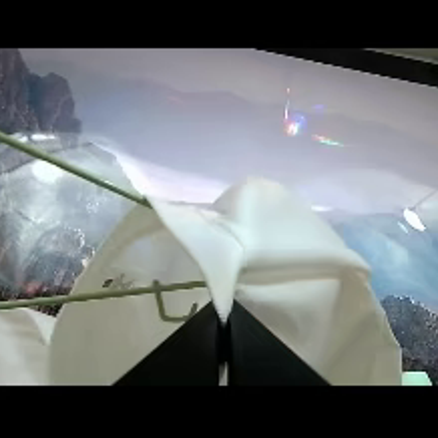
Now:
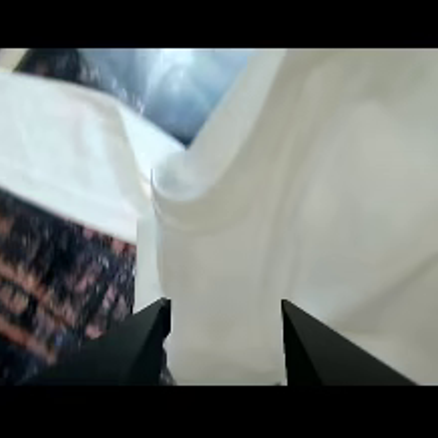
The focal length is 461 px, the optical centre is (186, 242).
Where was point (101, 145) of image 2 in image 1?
[15, 342]
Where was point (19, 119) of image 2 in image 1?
out of view
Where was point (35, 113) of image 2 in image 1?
out of view
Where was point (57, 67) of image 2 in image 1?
out of view
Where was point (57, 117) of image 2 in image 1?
out of view
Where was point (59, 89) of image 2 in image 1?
out of view
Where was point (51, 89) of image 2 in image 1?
out of view
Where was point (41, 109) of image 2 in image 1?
out of view
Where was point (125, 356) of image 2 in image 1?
on the gripper
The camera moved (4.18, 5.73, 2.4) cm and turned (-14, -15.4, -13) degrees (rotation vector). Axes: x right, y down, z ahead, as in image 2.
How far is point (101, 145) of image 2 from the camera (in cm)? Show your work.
In image 1: (15, 342)
Lens distortion: small
Without the rotation = (15, 342) rotated by (14, 15.4, 13) degrees = (143, 201)
Disparity in y = 201 - 145 = 56 px
Pixels from centre = 201 - 242 = -41 px
Depth = (focal length * move down - pixels from centre * move ahead) / disparity = (461 * 5.73 - (-41) * 2.4) / 56 = (2641.53 - (-98.4)) / 56 = 2739.93 / 56 = 48.9 cm
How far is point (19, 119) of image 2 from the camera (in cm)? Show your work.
In image 1: out of view, so can't triangulate
Estimated depth: about 51.9 cm
